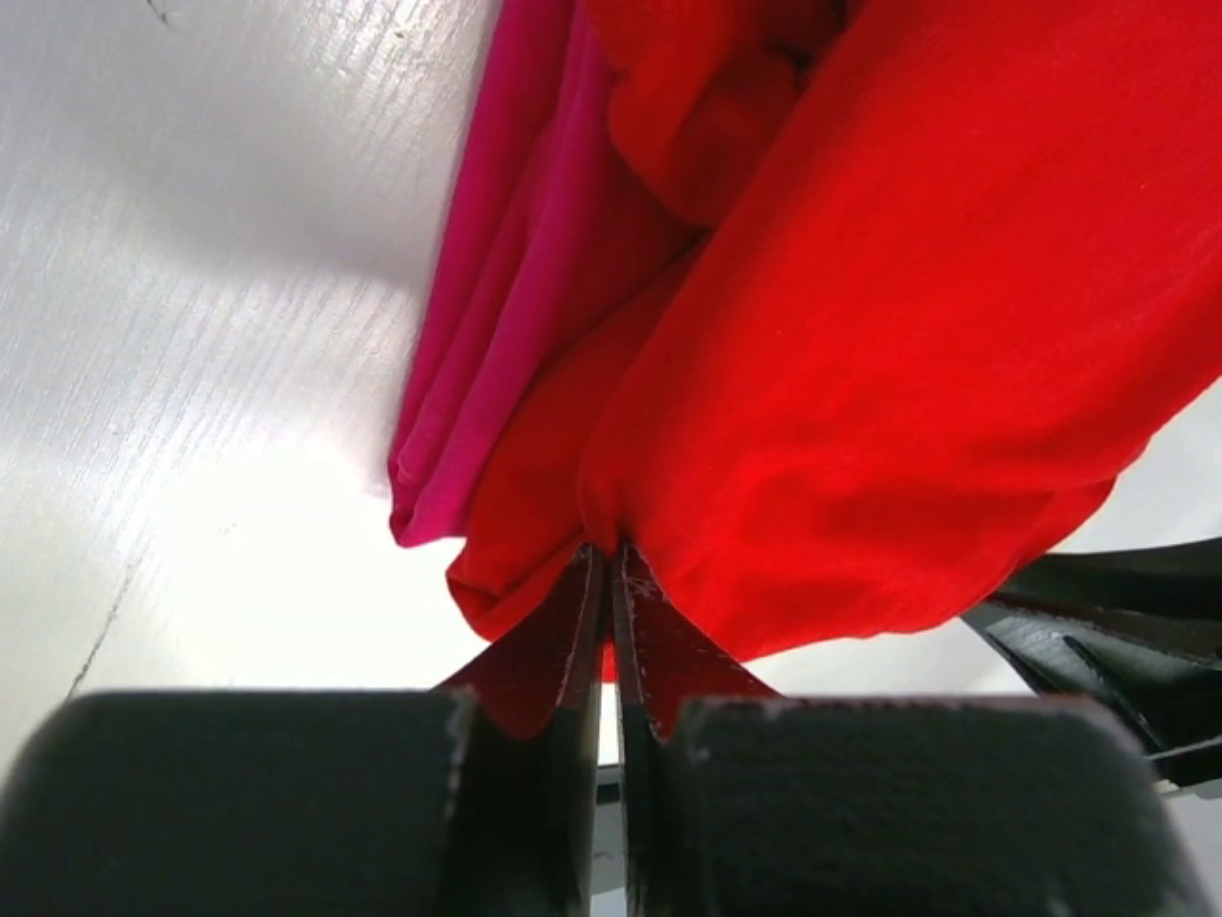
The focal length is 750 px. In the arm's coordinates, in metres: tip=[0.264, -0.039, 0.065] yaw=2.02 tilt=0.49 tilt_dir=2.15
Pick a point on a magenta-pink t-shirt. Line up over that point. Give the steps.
Magenta-pink t-shirt: pixel (508, 287)
Spot straight below the gripper: (574, 503)
Offset right in the picture ≈ 0.000 m
Offset up in the picture ≈ 0.038 m
Picture right, in the arm's axes = (cos(yaw), sin(yaw)) = (cos(2.02), sin(2.02)) = (-0.434, 0.901)
Picture up, in the arm's axes = (-sin(yaw), cos(yaw)) = (-0.901, -0.434)
Move = offset right * picture right + offset up * picture up = 0.000 * (-0.434, 0.901) + 0.038 * (-0.901, -0.434) = (-0.034, -0.016) m
Target = tip + move = (0.264, -0.039) + (-0.034, -0.016) = (0.230, -0.055) m
Length of the move = sqrt((-0.034)^2 + (-0.016)^2) = 0.038 m
Lined up before the move (within 0.02 m)? 0.038 >= 0.02, so no
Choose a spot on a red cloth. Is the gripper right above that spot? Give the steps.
Red cloth: pixel (745, 488)
Spot straight below the gripper: (574, 503)
Offset right in the picture ≈ 0.031 m
Offset up in the picture ≈ 0.005 m
Picture right, in the arm's axes = (cos(yaw), sin(yaw)) = (cos(2.02), sin(2.02)) = (-0.434, 0.901)
Picture up, in the arm's axes = (-sin(yaw), cos(yaw)) = (-0.901, -0.434)
Move = offset right * picture right + offset up * picture up = 0.031 * (-0.434, 0.901) + 0.005 * (-0.901, -0.434) = (-0.018, 0.026) m
Target = tip + move = (0.264, -0.039) + (-0.018, 0.026) = (0.246, -0.013) m
Length of the move = sqrt((-0.018)^2 + 0.026^2) = 0.032 m
Lined up (within 0.02 m)? 0.032 >= 0.02, so no
